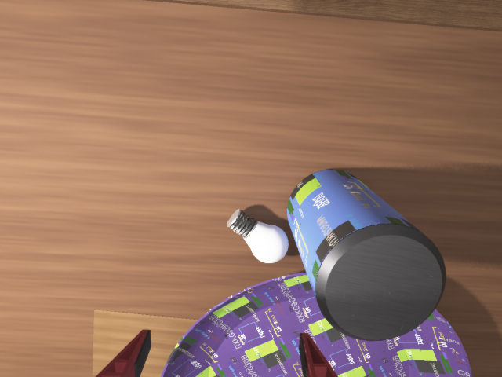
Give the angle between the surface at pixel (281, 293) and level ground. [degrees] 32 degrees
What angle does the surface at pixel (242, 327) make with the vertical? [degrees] 89 degrees
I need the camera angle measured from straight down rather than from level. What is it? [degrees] 16 degrees
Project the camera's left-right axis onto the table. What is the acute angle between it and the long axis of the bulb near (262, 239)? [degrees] 39 degrees
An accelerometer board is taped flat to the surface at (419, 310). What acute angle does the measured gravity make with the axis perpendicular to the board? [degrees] 0 degrees
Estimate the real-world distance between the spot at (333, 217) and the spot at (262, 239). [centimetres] 8.6 cm
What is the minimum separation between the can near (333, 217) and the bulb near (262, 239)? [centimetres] 0.5 cm
